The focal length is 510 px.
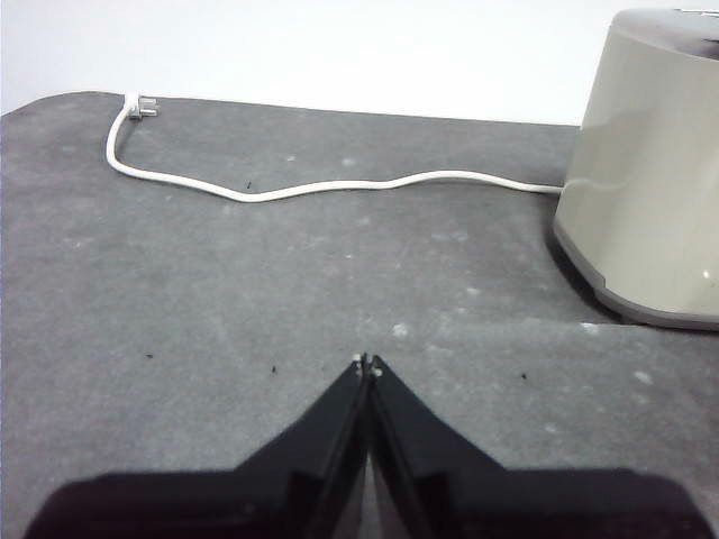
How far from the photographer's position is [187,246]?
39.8 centimetres

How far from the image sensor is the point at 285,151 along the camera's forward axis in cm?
58.9

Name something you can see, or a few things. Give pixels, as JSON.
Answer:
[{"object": "white cord", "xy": [327, 185]}]

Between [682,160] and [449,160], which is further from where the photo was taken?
[449,160]

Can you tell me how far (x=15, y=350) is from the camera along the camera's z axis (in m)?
0.292

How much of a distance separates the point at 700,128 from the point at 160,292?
1.105ft

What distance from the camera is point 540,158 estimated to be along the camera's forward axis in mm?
620

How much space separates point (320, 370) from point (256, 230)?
0.173m

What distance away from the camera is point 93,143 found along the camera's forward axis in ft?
1.854

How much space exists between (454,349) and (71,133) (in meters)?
0.521

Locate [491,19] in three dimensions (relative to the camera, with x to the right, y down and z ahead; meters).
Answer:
(0.166, -0.337, 0.690)

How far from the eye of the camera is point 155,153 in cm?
55.5

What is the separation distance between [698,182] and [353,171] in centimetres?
33.8

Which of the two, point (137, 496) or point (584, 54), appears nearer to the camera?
point (137, 496)

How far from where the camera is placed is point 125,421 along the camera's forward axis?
10.08 inches

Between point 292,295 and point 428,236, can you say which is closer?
point 292,295

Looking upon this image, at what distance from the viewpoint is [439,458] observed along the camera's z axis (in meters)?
0.082

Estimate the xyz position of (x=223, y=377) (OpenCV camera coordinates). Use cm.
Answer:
(-8.1, 6.0, 28.5)
